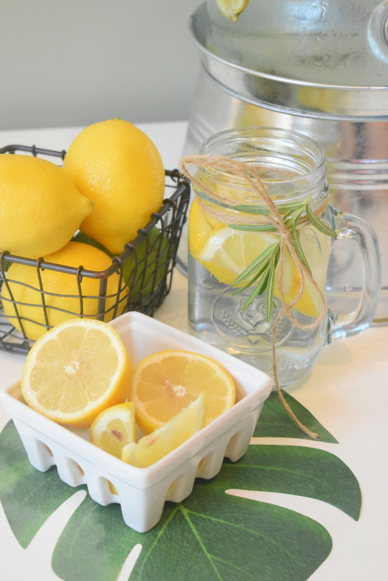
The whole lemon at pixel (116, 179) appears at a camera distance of 50.5 cm.
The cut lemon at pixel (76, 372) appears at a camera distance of 43.9 cm.
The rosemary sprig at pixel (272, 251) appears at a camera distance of 45.7 cm.
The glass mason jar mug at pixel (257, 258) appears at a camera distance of 46.0 cm.
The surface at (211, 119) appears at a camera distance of 55.9 cm.
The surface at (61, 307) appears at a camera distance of 49.6 cm.
